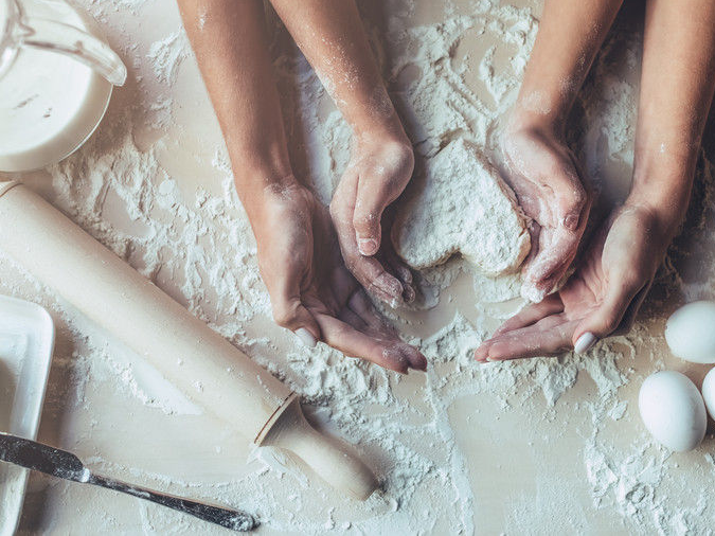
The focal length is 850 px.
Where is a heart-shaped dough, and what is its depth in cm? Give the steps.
Location: (462, 214)
Edge pixels: (414, 184), (526, 254)
Size in the image = sqrt((526 - 414)^2 + (254 - 184)^2) = 132 px
True size ≈ 8.9 cm
Depth = focal length * true size / size in the image = 850 * 8.9 / 132 = 57.3 cm
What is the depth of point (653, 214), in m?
0.574
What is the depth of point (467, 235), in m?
0.569
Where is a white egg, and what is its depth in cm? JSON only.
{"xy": [705, 332], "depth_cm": 56.9}
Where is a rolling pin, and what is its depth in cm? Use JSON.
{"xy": [140, 314], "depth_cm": 56.7}
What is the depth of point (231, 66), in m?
0.588
